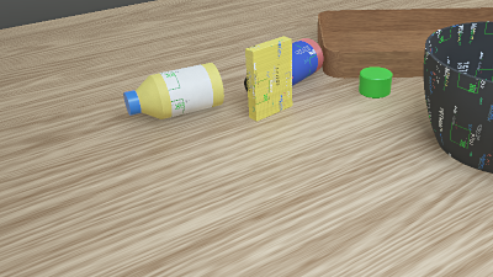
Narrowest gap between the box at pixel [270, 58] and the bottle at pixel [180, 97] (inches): 1.5
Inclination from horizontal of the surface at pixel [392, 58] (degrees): 89
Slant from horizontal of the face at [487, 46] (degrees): 83
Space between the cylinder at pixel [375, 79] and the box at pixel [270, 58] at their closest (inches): 4.0
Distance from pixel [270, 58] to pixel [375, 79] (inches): 6.2
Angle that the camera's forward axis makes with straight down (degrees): 60
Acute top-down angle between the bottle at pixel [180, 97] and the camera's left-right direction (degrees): 25
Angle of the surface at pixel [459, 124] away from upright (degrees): 14
